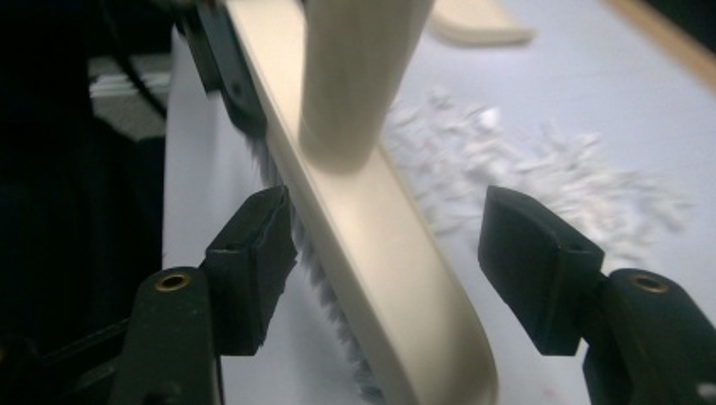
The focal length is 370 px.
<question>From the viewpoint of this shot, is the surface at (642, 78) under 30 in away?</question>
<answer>yes</answer>
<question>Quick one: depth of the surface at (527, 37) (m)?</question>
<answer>The surface at (527, 37) sits about 0.366 m away.</answer>
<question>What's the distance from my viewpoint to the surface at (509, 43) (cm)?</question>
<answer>37.4 cm, roughly.</answer>
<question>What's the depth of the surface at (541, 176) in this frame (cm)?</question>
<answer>I'd say 27.1 cm.</answer>
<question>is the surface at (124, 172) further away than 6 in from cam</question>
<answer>yes</answer>
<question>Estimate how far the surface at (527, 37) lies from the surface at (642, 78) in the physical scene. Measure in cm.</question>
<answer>I get 12.0 cm.</answer>
